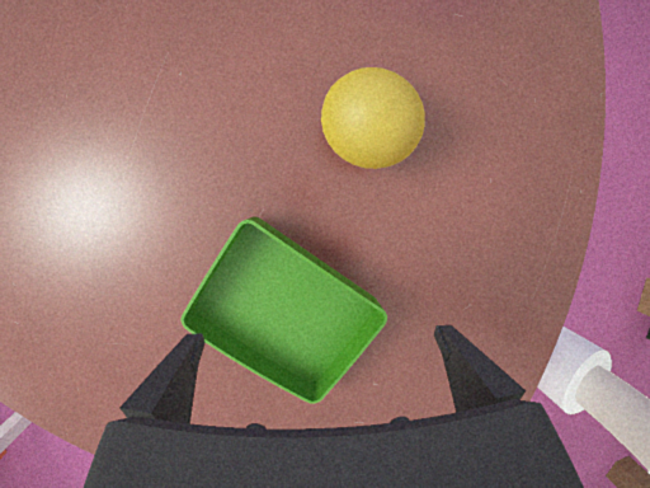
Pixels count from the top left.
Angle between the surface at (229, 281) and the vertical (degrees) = 90
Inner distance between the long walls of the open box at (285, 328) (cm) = 9.0
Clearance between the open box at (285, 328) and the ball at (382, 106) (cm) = 6.6
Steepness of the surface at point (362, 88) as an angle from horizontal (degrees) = 30
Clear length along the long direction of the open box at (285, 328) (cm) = 11.9
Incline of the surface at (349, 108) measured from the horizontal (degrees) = 36
